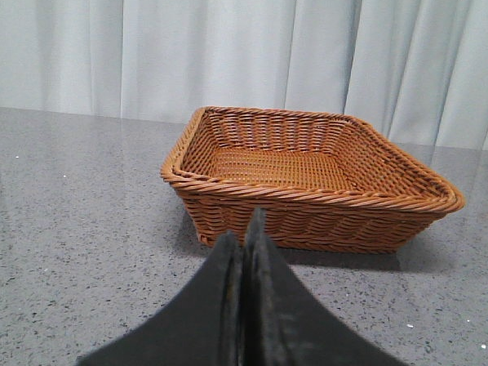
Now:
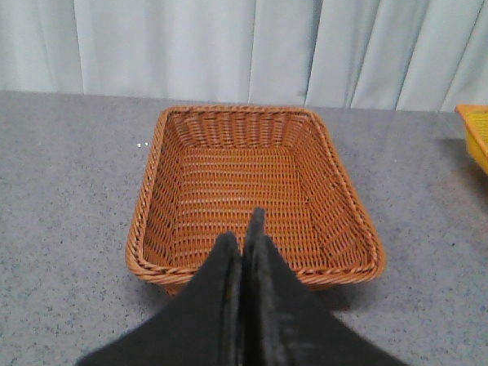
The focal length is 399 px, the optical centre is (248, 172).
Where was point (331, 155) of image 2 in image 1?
[380, 139]
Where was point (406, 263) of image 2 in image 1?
[482, 242]
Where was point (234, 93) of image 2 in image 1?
hidden
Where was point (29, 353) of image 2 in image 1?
[30, 276]
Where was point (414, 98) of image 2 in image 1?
[454, 134]
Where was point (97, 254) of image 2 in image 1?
[121, 210]
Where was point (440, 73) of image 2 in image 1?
[479, 107]
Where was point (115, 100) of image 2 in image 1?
[150, 123]
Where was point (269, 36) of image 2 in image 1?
[305, 63]
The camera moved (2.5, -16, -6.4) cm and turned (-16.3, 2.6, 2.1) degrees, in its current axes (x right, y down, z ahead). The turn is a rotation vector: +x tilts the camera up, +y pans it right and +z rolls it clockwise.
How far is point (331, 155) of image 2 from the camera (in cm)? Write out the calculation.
Same point in image 1: (380, 139)
Lens distortion: small
Corrected for the turn = (380, 139) rotated by (16.3, -2.6, -2.1) degrees = (365, 15)
Parallax in y = 15 - 155 = -140 px
Pixels from centre = 15 - 172 = -157 px
Depth = (focal length × move down - pixels from centre × move ahead) / parallax = (399 × (-16) - (-157) × (-6.4)) / (-140) = (-6384 - 1004.8) / (-140) = -7388.8 / (-140) = 52.8 cm
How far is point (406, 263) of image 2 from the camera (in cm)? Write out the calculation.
Same point in image 1: (482, 242)
Lens distortion: small
Corrected for the turn = (482, 242) rotated by (16.3, -2.6, -2.1) degrees = (457, 119)
Parallax in y = 119 - 263 = -144 px
Pixels from centre = 119 - 172 = -53 px
Depth = (focal length × move down - pixels from centre × move ahead) / parallax = (399 × (-16) - (-53) × (-6.4)) / (-144) = (-6384 - 339.2) / (-144) = -6723.2 / (-144) = 46.7 cm
